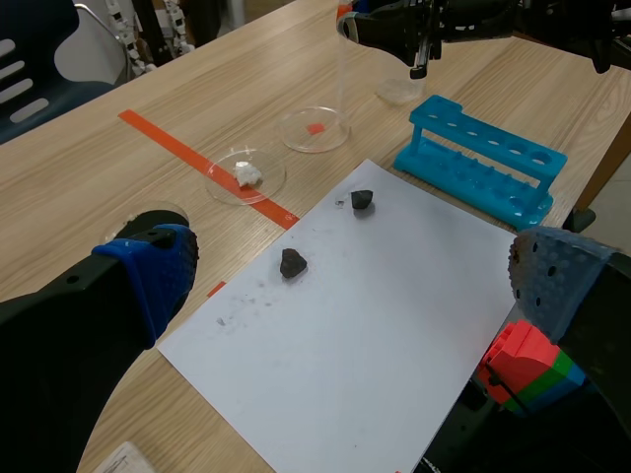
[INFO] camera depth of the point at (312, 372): 307 millimeters
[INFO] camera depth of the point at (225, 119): 518 millimeters
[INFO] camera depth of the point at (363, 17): 366 millimeters
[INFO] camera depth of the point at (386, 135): 493 millimeters
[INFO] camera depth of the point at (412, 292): 351 millimeters
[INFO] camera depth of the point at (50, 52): 1003 millimeters
